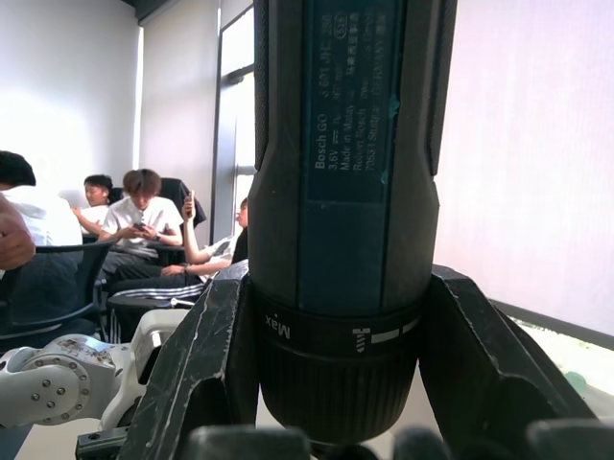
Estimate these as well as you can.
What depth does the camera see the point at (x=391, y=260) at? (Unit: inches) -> Approximately 3 in.
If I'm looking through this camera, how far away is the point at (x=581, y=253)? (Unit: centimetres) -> Approximately 84 cm.
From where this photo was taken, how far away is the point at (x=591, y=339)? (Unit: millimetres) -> Approximately 777 mm.
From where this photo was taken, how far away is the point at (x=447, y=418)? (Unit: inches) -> Approximately 3 in.
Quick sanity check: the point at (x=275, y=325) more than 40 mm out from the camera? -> Yes.
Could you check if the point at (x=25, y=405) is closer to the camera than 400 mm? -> Yes.
